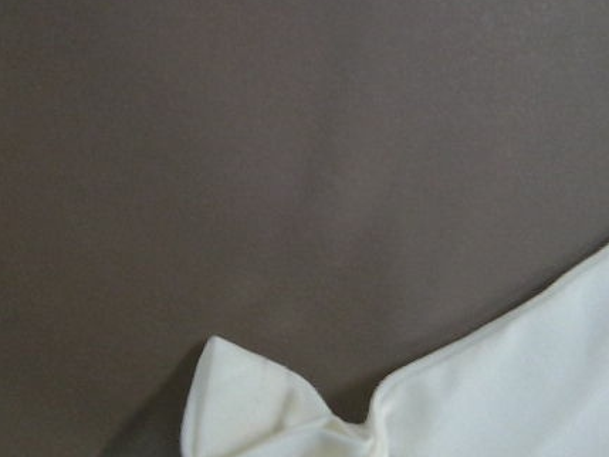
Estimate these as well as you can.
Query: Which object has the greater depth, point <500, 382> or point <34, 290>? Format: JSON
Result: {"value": "point <500, 382>"}
